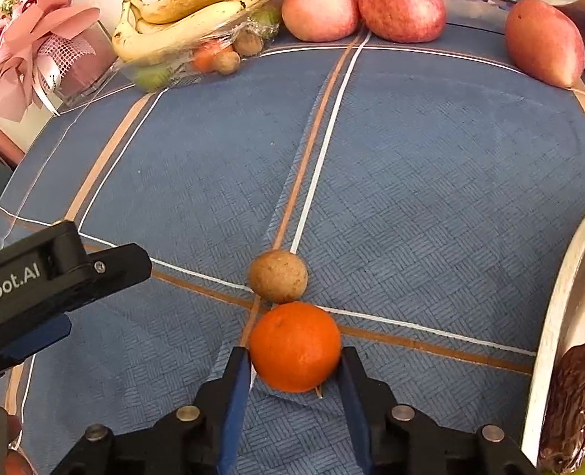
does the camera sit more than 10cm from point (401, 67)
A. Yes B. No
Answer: A
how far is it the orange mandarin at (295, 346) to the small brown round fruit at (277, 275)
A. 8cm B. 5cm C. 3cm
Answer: C
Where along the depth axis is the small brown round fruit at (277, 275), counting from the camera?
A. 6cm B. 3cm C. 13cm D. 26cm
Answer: C
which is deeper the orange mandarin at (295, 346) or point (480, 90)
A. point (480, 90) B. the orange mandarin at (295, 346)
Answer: A
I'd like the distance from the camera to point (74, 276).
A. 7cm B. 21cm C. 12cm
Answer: A
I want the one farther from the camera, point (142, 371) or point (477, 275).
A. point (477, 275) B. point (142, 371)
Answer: B
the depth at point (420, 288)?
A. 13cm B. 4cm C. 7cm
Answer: A
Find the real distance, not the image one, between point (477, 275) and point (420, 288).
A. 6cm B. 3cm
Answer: B
